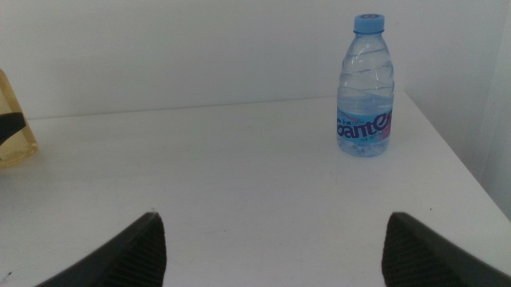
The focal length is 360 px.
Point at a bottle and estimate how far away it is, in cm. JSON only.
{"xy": [366, 79], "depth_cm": 40.3}
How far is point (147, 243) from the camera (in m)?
0.10
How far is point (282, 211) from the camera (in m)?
0.38
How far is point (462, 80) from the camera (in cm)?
59.6
